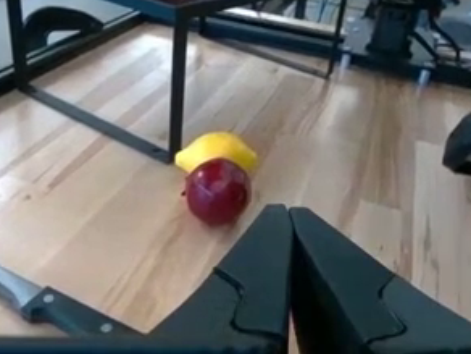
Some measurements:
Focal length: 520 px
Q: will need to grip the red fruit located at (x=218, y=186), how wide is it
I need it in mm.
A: Approximately 46 mm.
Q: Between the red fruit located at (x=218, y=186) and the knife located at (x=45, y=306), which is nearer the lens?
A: The knife is in front.
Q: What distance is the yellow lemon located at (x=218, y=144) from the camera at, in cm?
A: That's 41.9 cm.
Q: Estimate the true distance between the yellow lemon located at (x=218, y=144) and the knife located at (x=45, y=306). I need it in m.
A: Looks like 0.184 m.
